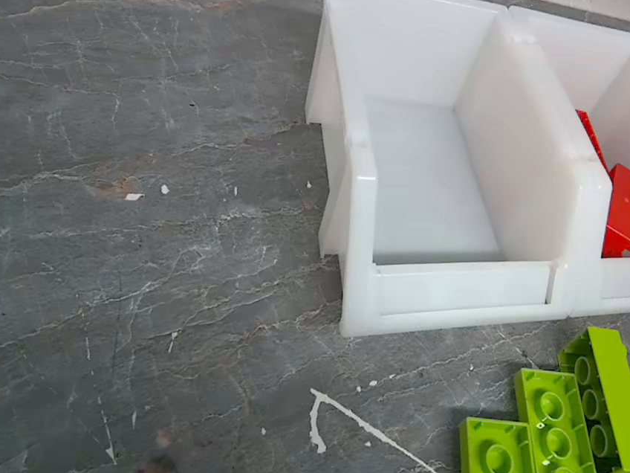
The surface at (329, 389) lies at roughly 234 mm from the camera.
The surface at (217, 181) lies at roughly 287 mm from the camera.
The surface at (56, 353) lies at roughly 229 mm from the camera.
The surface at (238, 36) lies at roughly 354 mm from the camera.
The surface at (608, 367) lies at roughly 222 mm from the camera.
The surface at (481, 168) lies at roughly 308 mm from the camera.
